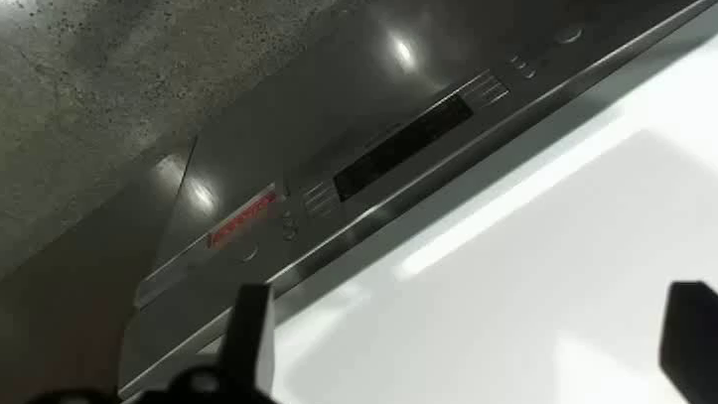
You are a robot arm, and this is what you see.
Prompt: How far is point 352,346 from me, looking through this camera?
Response: 512 mm

Prompt: Work out how far the white counter at 490,281 is from the camera's viewpoint.
Response: 499 mm

Prompt: What distance is point 206,2 from the camera at?
Response: 1092 mm

Prompt: distance camera point 533,192
Response: 472 mm

Prompt: From this vantage point, how far off is point 200,15?
Response: 1099 mm

